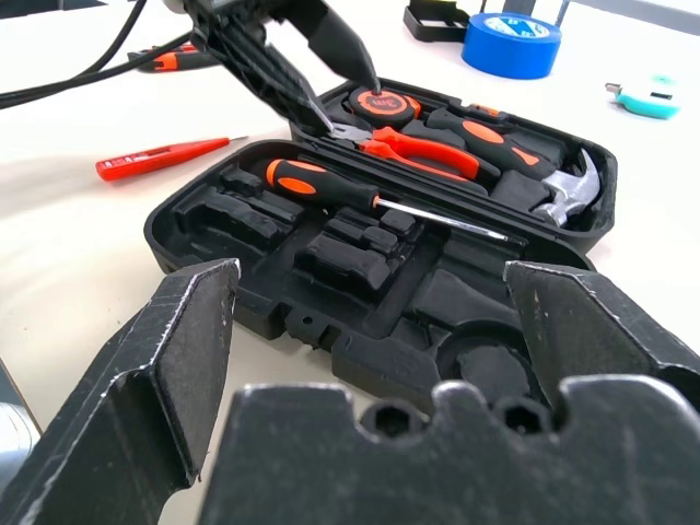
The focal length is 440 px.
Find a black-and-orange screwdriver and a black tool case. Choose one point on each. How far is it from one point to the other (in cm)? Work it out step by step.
Black-and-orange screwdriver: pixel (307, 181), depth: about 29.7 cm
Black tool case: pixel (397, 292), depth: about 24.6 cm
Gap in the image plane: about 9.1 cm
Depth gap = 29.7 - 24.6 = 5.1 cm
Distance = sqrt(gap in the image plane^2 + depth gap^2) = sqrt(9.1^2 + 5.1^2) = 10.4 cm
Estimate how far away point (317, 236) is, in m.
0.262
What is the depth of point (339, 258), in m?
0.249
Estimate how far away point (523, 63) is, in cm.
52.3
